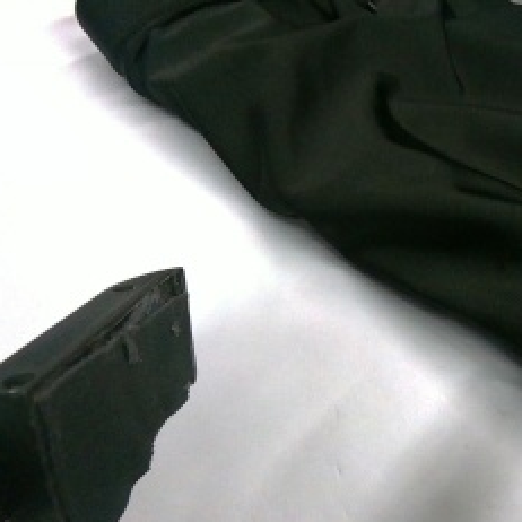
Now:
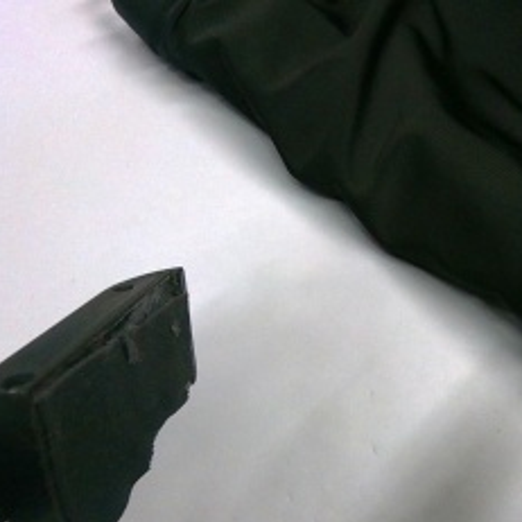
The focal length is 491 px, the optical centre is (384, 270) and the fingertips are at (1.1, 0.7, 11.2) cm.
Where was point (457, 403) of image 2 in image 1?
[435, 422]
